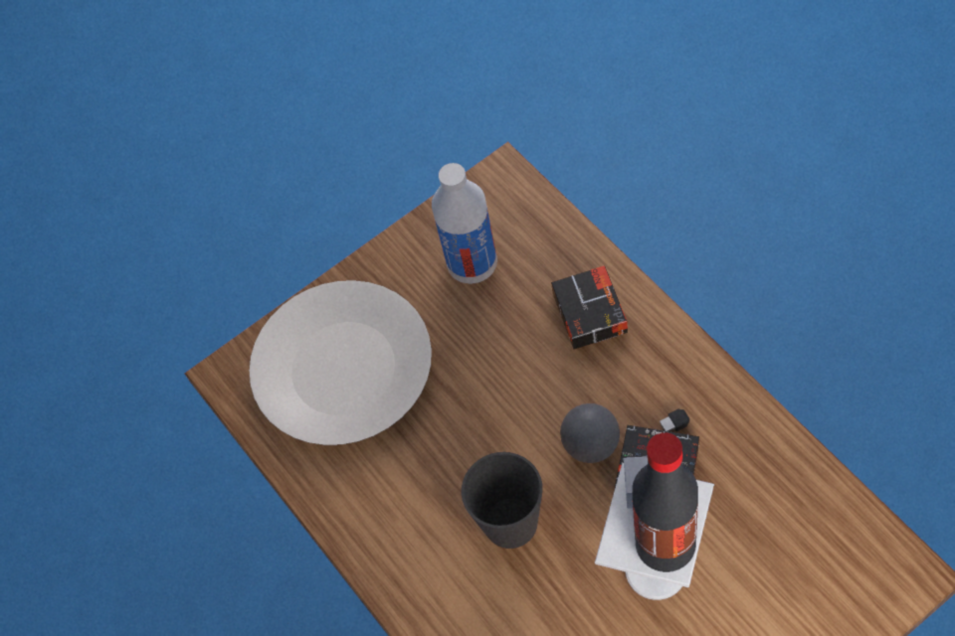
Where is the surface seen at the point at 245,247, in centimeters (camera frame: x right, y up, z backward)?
(-43.8, 13.2, -274.5)

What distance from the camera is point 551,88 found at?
111.95 inches

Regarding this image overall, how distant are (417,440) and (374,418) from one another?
56 millimetres

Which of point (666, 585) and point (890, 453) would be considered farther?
point (890, 453)

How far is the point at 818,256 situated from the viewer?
2.59m

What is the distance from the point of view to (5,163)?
9.553 ft

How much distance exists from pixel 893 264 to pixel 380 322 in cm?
117.8

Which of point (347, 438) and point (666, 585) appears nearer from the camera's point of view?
point (666, 585)

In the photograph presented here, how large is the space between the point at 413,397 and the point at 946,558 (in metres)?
1.06

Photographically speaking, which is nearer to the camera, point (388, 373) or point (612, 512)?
point (612, 512)

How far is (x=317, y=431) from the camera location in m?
1.69

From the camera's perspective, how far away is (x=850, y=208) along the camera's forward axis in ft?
8.64

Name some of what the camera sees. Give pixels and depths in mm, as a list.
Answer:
- ball [590, 432]: 1595 mm
- plate [340, 363]: 1743 mm

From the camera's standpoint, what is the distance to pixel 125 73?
9.811 feet

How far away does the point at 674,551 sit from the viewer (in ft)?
4.50

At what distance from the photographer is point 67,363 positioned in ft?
8.75

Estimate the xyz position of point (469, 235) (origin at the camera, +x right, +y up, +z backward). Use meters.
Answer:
(-0.010, 0.096, -1.686)

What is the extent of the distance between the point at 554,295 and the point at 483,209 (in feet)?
0.48
